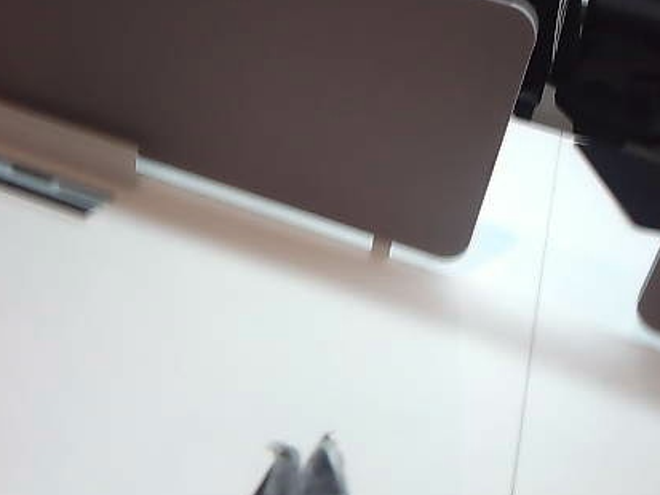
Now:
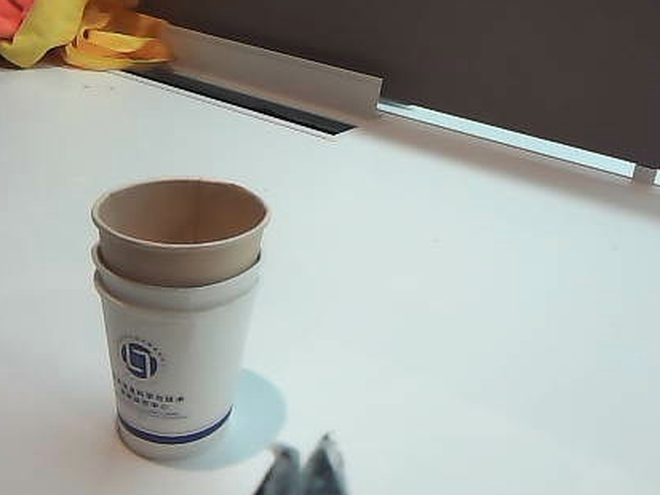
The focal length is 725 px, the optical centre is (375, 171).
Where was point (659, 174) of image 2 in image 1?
[393, 246]
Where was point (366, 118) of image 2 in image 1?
[122, 186]
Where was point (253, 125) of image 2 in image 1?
out of view
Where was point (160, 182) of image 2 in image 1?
out of view
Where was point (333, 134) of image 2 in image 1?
[82, 212]
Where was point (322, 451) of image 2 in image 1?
moved
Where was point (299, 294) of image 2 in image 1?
[31, 463]
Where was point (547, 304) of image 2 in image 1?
[272, 433]
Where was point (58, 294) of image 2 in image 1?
out of view
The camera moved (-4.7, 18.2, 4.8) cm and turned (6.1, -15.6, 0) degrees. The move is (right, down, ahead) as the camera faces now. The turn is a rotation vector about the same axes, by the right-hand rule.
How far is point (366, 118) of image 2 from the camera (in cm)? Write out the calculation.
Match in image 1: (122, 186)
Lens distortion: small
Without the rotation = (122, 186) rotated by (-6.1, 15.6, 0) degrees = (328, 261)
Disparity in y = 261 - 118 = 143 px
Pixels from centre = 261 - 171 = 90 px
Depth = (focal length * move down - pixels from centre * move ahead) / disparity = (725 * 18.2 - 90 * 4.8) / 143 = (13195 - 432) / 143 = 12763 / 143 = 89.3 cm
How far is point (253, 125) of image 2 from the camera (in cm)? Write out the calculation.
Match in image 1: out of view, so can't triangulate
Depth ≈ 83.7 cm
